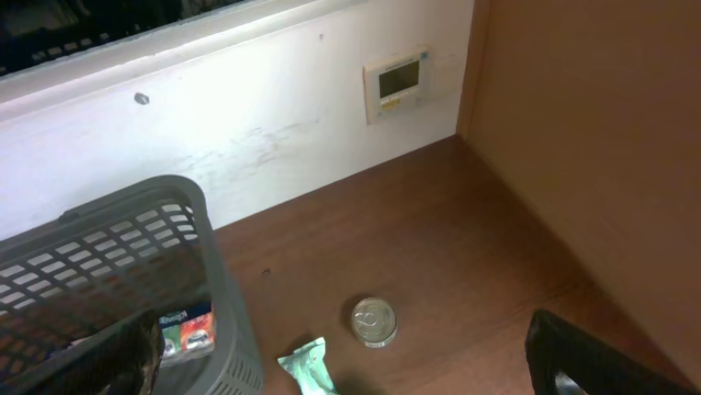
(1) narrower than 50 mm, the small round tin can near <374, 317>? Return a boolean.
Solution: false
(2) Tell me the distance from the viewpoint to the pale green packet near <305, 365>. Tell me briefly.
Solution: Somewhere near 534 mm.
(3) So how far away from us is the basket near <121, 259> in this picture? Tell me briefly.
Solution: Around 534 mm.
